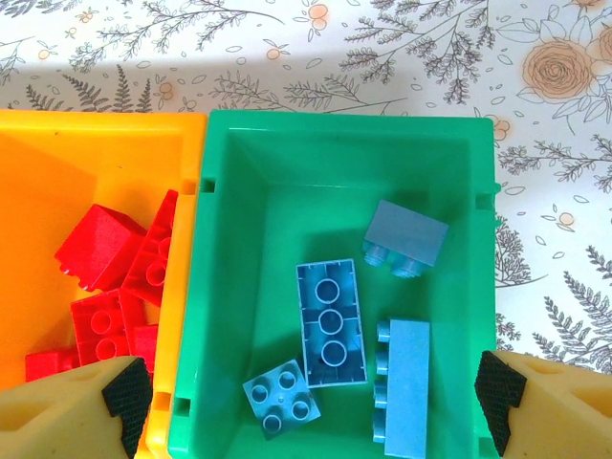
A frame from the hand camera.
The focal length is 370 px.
Prompt: farther from the fingertips — the studded blue brick at (404, 238) or the orange-yellow bin at (64, 162)?
Options: the studded blue brick | the orange-yellow bin
Response: the orange-yellow bin

Prompt: Which object is closer to the gripper's fingertips, the blue lego at (332, 338) or the red lego at (100, 248)?
Options: the red lego | the blue lego
Response: the blue lego

